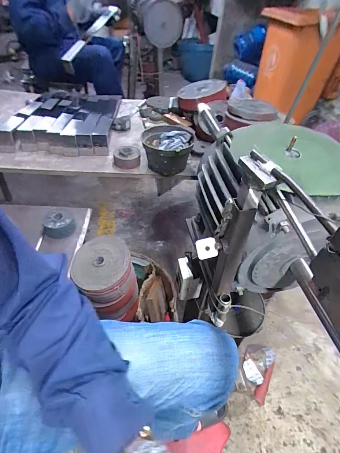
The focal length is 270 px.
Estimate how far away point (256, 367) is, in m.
1.085
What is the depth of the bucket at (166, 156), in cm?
90.8
